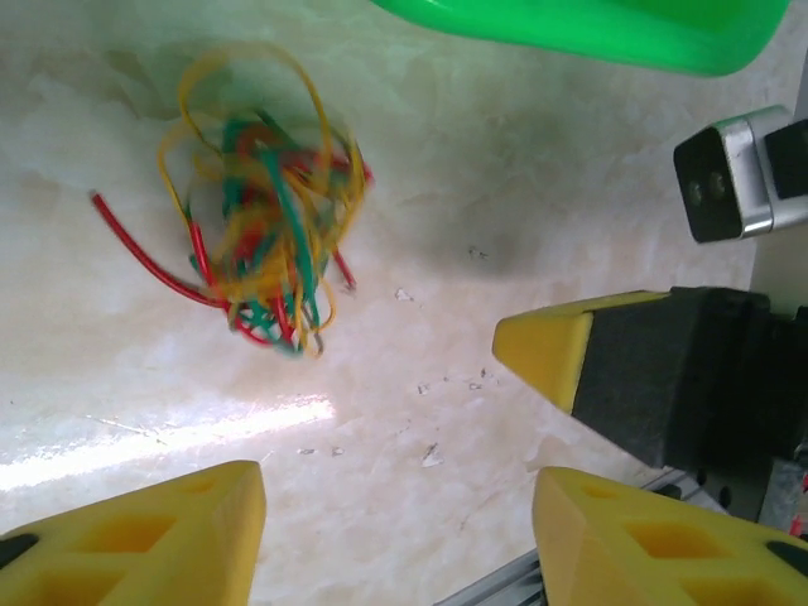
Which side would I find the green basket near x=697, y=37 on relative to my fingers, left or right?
Pretty sure it's right.
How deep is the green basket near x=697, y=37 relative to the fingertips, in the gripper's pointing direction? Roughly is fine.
5 in more.
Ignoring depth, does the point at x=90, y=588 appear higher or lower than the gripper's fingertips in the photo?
The point at x=90, y=588 is lower in the photo.
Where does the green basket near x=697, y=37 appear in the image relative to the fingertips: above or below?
In the image, the green basket near x=697, y=37 is above the fingertips.
